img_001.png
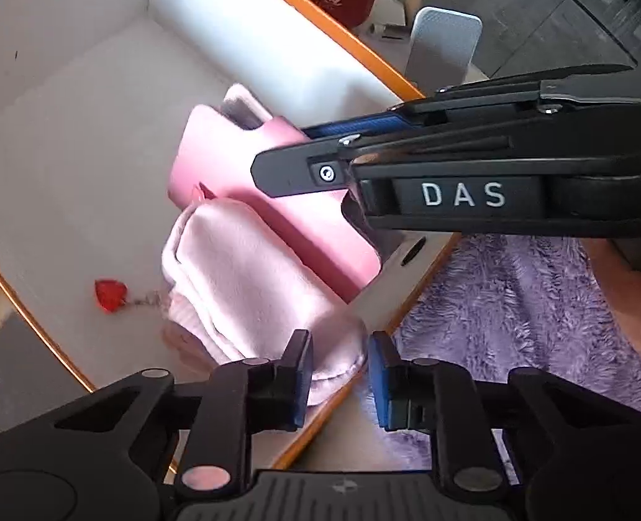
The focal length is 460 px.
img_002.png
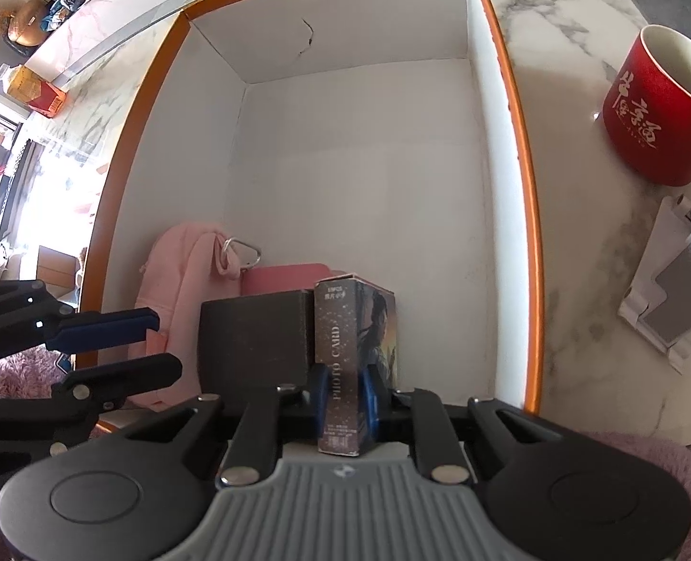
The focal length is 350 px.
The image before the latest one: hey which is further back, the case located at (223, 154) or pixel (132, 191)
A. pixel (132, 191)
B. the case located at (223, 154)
A.

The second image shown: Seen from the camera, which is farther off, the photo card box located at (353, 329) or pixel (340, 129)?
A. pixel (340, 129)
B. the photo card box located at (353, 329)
A.

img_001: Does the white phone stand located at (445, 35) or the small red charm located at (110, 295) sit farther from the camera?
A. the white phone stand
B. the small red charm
A.

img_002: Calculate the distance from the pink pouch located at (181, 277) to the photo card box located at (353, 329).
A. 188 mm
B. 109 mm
B.

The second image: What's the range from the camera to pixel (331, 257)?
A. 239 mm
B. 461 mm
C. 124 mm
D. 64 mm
A.

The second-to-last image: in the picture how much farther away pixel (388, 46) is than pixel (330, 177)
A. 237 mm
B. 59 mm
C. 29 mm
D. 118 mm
A.

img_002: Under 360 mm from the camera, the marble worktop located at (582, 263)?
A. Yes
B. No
A.

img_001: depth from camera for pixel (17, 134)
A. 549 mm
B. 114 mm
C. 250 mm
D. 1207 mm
C.

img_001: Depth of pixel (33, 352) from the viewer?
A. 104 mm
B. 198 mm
B.

